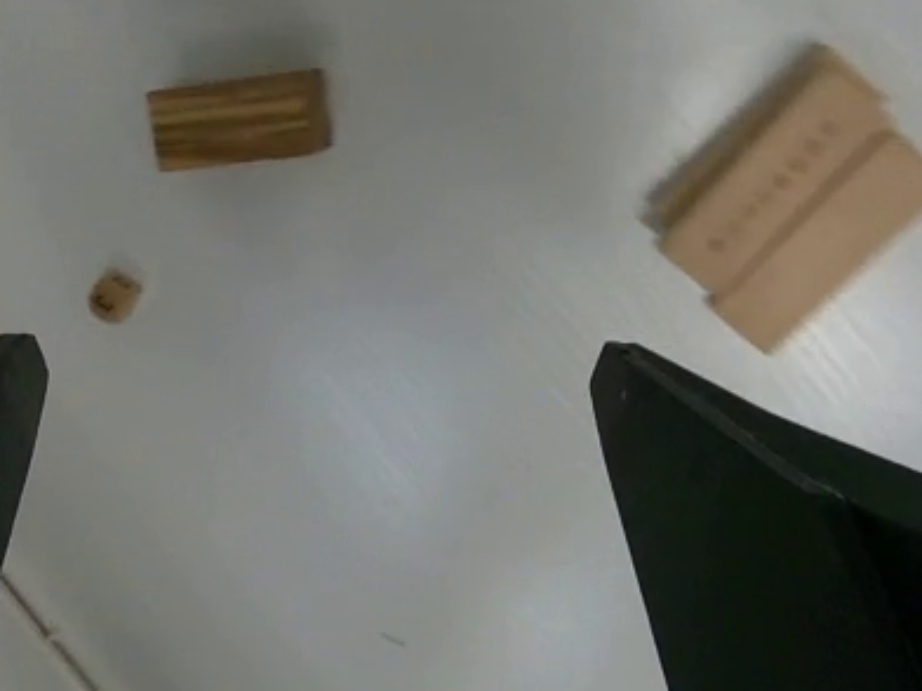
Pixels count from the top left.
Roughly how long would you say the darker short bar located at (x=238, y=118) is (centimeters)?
~6.4 cm
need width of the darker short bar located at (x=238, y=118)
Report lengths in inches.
~1.1 in
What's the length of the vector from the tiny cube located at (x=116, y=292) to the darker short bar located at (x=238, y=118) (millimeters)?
~95 mm
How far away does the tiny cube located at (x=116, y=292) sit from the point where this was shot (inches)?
~14.6 in
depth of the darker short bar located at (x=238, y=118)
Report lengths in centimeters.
~32.5 cm
